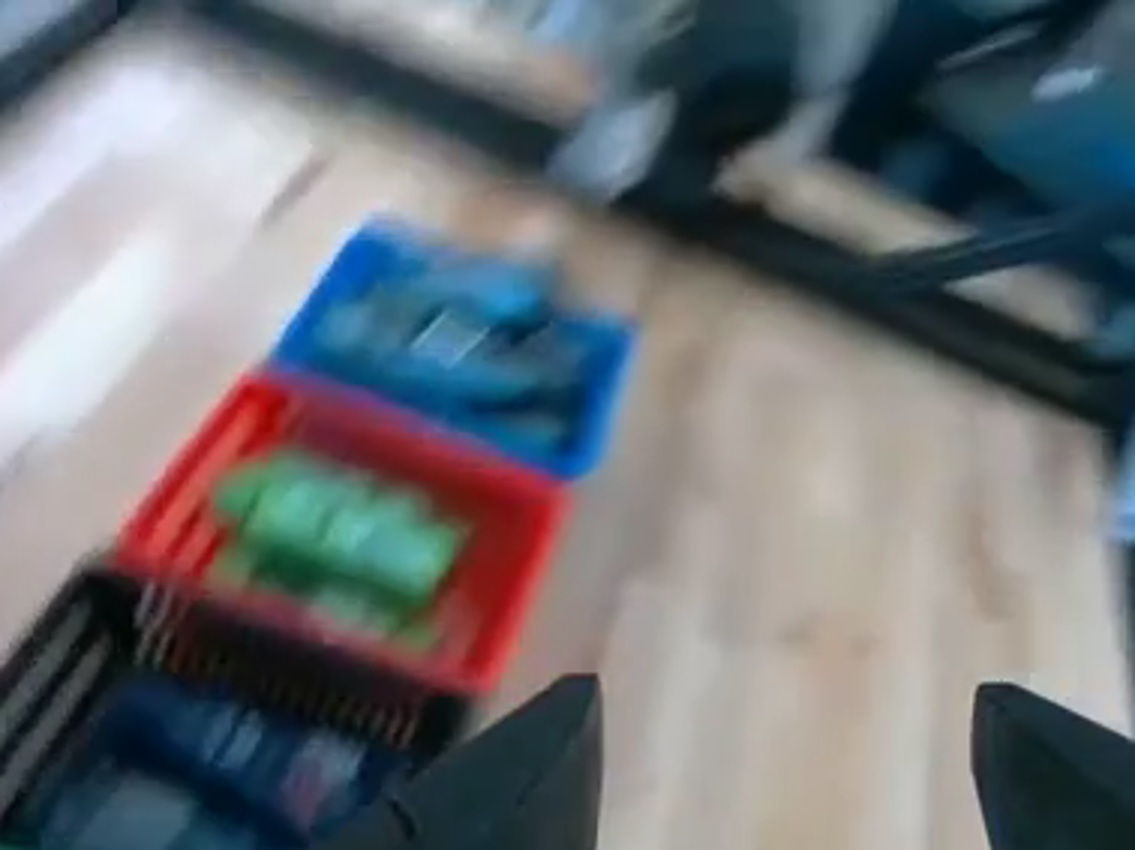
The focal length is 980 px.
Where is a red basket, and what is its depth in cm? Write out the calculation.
Pixel: (277, 415)
Edge pixels: (174, 457), (534, 592)
Apparent size = √((534 - 174)² + (592 - 457)²) = 384 px
Actual size ≈ 15.2 cm
Distance = focal length × actual size / apparent size = 980 × 15.2 / 384 = 38.8 cm
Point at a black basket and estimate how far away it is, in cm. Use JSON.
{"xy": [124, 629], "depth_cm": 38.0}
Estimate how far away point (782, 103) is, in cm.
59.9
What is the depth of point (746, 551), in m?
0.527
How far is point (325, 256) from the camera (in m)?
0.531
